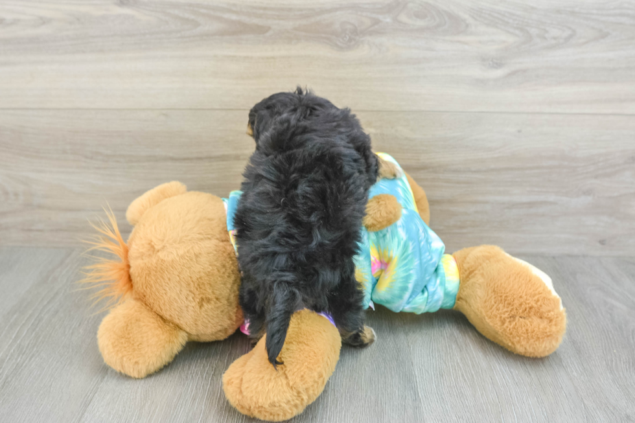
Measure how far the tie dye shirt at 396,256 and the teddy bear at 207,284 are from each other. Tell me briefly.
Straight line: 176 millimeters.

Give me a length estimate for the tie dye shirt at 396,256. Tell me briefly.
I'd guess 235 millimeters.

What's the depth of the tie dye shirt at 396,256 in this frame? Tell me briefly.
The depth is 468 millimeters.

